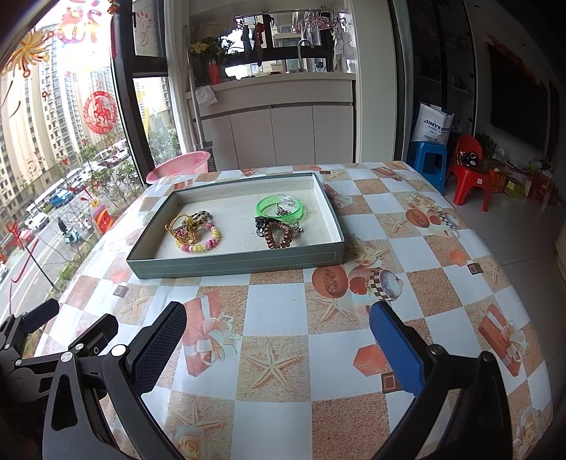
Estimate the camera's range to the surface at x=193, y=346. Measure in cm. approximately 18.9cm
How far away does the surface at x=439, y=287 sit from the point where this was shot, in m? approximately 0.205m
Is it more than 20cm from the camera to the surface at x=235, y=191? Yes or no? yes
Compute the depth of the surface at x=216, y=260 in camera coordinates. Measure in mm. approximately 245mm
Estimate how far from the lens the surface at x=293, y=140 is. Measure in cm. approximately 142.1cm
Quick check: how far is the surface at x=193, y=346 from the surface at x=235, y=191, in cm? approximately 30.1cm
